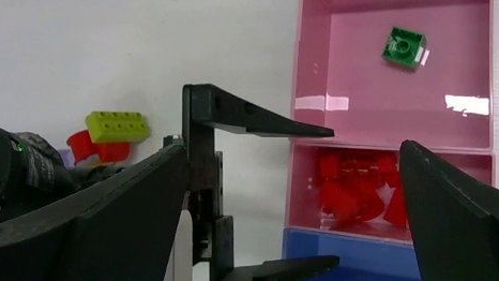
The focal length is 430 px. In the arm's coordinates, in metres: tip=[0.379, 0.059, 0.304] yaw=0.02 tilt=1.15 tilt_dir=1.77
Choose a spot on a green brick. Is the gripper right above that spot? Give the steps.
Green brick: pixel (406, 45)
Spot straight below the gripper: (416, 181)
Gap right in the picture ≈ 0.003 m
Gap up in the picture ≈ 0.128 m
Picture right, in the arm's axes = (cos(yaw), sin(yaw)) = (cos(0.02), sin(0.02)) = (1.000, 0.020)
Picture up, in the arm's axes = (-sin(yaw), cos(yaw)) = (-0.020, 1.000)
Move = gap right × picture right + gap up × picture up = 0.003 × (1.000, 0.020) + 0.128 × (-0.020, 1.000) = (0.000, 0.128) m
Target = tip + move = (0.379, 0.059) + (0.000, 0.128) = (0.379, 0.187) m
Distance to move = √(0.000² + 0.128²) = 0.128 m
Lined up (within 0.02 m)? 0.128 ≥ 0.02, so no
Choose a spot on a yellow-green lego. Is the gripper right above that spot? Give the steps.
Yellow-green lego: pixel (108, 127)
Spot straight below the gripper: (416, 181)
Gap right in the picture ≈ -0.328 m
Gap up in the picture ≈ 0.069 m
Picture right, in the arm's axes = (cos(yaw), sin(yaw)) = (cos(0.02), sin(0.02)) = (1.000, 0.020)
Picture up, in the arm's axes = (-sin(yaw), cos(yaw)) = (-0.020, 1.000)
Move = gap right × picture right + gap up × picture up = -0.328 × (1.000, 0.020) + 0.069 × (-0.020, 1.000) = (-0.329, 0.062) m
Target = tip + move = (0.379, 0.059) + (-0.329, 0.062) = (0.050, 0.121) m
Distance to move = √((-0.329)² + 0.062²) = 0.335 m
Lined up (within 0.02 m)? 0.335 ≥ 0.02, so no
